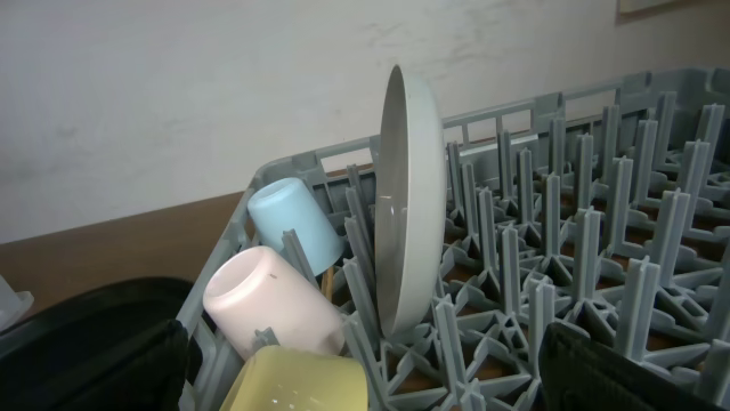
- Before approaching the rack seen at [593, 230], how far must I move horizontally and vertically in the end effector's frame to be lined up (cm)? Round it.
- Right by 15 cm / down by 5 cm.
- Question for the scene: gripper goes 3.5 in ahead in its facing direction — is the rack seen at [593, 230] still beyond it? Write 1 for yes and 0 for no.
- 1
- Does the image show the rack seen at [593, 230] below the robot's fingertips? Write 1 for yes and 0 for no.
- 0.
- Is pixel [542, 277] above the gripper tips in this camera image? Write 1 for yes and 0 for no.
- 1.
